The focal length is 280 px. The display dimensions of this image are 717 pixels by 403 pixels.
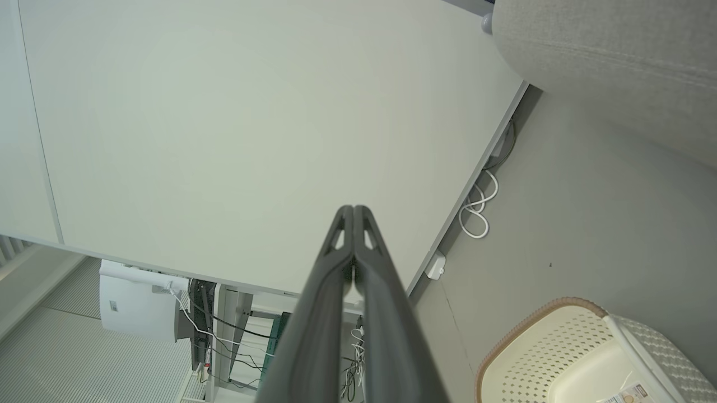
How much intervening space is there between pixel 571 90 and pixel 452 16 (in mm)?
419

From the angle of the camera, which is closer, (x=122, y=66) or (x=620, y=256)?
(x=620, y=256)

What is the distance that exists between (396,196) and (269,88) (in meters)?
0.439

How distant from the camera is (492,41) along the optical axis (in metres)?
0.604

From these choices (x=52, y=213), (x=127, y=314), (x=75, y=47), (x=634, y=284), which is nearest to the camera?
(x=634, y=284)

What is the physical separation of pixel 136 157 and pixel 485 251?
0.965m

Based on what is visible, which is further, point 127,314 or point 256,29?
point 127,314

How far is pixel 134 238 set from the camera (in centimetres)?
82.4

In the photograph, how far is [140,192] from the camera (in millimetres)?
745

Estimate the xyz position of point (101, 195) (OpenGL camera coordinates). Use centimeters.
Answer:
(-72.1, 0.8, -74.5)

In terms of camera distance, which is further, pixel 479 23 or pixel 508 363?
pixel 479 23

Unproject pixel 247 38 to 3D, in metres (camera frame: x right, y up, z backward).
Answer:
(-0.237, 0.346, -0.581)

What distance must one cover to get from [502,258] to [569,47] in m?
0.575

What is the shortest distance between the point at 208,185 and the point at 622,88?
0.822m

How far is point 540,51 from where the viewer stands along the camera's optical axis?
0.899 feet

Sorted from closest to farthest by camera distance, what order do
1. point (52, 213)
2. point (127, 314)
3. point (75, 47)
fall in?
point (75, 47) < point (52, 213) < point (127, 314)

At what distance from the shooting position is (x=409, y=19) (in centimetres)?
57.9

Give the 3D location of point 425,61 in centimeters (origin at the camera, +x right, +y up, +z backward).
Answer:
(15.6, 31.5, -62.3)

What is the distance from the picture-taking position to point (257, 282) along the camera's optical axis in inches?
37.07

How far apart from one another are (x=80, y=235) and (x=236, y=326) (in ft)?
2.224

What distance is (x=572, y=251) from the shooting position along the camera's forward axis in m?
0.517

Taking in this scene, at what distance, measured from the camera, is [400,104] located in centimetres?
66.9

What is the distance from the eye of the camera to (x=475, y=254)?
2.609 feet
